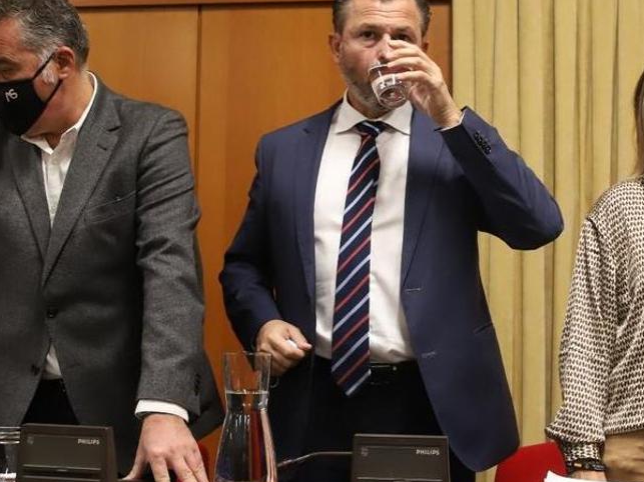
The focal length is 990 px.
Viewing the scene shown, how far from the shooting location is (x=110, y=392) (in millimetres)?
1994

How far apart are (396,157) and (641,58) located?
4.74ft

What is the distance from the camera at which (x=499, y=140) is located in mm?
2006

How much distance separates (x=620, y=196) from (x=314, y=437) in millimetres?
803

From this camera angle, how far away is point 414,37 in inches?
87.2

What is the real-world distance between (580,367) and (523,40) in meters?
1.70

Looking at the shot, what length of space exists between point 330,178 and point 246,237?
0.79 feet

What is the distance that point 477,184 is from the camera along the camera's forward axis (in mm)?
1998

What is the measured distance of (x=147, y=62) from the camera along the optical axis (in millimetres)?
3549

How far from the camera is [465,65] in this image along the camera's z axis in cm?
332

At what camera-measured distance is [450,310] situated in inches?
80.5

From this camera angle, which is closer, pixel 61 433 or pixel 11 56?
pixel 61 433

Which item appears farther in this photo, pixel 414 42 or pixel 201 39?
pixel 201 39

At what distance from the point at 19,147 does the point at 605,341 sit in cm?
129

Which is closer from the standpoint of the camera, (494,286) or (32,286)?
(32,286)

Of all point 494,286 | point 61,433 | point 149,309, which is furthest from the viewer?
point 494,286

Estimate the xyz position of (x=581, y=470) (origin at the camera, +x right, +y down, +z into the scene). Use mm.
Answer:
(481, 426, 1816)

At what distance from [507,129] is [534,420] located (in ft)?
3.18

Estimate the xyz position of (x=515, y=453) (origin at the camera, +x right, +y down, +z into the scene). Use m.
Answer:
(0.42, 0.47, 2.15)

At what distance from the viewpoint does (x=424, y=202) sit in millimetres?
2112

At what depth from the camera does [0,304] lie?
2054 mm

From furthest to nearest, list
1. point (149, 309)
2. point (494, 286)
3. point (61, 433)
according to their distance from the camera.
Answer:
point (494, 286), point (149, 309), point (61, 433)

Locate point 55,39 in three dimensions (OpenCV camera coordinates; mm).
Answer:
(-576, -437, 2168)
